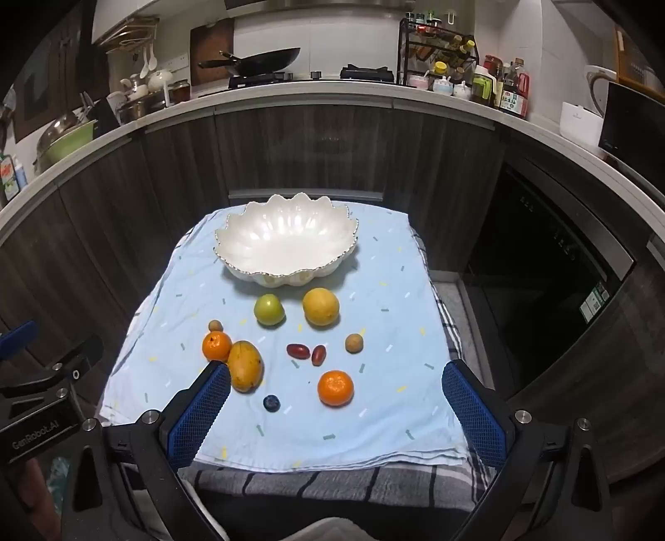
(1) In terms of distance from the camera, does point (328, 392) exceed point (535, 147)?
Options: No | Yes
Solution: No
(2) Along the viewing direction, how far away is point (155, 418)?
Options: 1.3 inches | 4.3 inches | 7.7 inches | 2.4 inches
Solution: 2.4 inches
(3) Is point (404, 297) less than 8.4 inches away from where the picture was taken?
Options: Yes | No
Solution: No
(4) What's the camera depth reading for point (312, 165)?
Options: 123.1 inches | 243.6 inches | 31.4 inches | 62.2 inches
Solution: 31.4 inches
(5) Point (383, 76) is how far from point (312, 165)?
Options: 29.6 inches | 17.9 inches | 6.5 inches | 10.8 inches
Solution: 17.9 inches
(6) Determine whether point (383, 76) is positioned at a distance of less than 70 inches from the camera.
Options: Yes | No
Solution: Yes
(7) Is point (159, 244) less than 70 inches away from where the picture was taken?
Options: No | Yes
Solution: Yes
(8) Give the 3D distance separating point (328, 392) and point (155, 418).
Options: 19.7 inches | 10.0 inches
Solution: 10.0 inches
